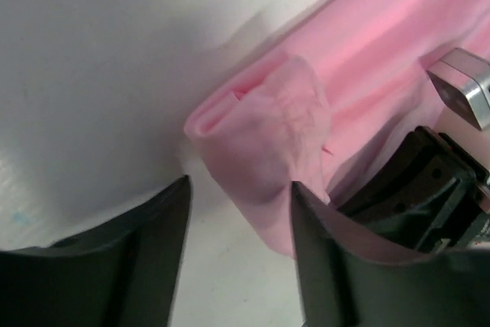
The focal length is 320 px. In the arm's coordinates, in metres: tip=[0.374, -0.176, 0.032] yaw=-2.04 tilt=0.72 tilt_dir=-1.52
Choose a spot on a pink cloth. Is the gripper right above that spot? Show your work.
Pink cloth: pixel (317, 114)
Where the gripper would land: (235, 183)
Error right in the image ≈ 0.042 m
Error up in the image ≈ 0.028 m
Image right, in the arm's axes = (cos(yaw), sin(yaw)) = (cos(-2.04), sin(-2.04)) = (-0.452, -0.892)
Image up, in the arm's axes = (-sin(yaw), cos(yaw)) = (0.892, -0.452)
Move = error right × image right + error up × image up = 0.042 × (-0.452, -0.892) + 0.028 × (0.892, -0.452) = (0.006, -0.050) m
Goal = tip + move = (0.374, -0.176) + (0.006, -0.050) = (0.380, -0.226) m
Distance to move = √(0.006² + (-0.050)²) = 0.050 m
Lined up (within 0.02 m)? 0.050 ≥ 0.02, so no
